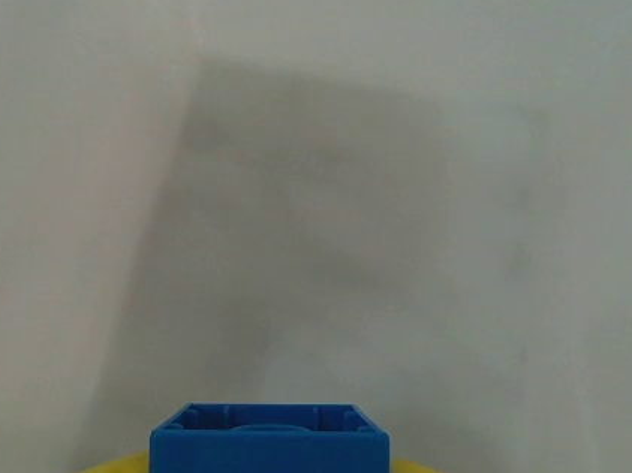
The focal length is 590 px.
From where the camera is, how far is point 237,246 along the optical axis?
0.491ft

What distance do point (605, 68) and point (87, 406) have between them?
170mm

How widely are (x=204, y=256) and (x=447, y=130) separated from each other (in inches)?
2.91

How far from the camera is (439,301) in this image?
147 millimetres

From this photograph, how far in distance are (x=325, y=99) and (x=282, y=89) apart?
0.013 m

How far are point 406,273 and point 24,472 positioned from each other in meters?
0.102

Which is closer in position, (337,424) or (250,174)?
(337,424)

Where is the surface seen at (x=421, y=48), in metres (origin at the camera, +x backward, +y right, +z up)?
(-0.177, 0.030, 0.054)

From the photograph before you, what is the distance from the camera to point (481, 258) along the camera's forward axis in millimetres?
152

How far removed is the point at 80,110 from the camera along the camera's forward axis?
0.165 m

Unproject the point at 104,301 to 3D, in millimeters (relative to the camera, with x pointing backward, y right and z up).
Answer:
(-143, -53, -16)

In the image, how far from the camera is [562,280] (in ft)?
0.494

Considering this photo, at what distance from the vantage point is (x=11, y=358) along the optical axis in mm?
137

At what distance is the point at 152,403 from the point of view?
0.438ft

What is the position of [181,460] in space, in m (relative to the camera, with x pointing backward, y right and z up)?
(-0.070, -0.016, -0.028)

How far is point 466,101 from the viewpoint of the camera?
0.169 m

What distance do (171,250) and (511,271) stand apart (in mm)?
85

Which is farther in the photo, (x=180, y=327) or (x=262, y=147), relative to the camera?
(x=262, y=147)

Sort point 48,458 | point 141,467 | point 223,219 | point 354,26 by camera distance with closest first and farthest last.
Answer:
point 141,467, point 48,458, point 223,219, point 354,26

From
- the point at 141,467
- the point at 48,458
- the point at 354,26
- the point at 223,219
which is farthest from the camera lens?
the point at 354,26

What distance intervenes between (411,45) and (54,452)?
145 mm

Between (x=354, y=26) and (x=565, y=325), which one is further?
(x=354, y=26)

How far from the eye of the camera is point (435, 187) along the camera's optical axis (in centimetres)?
15.9
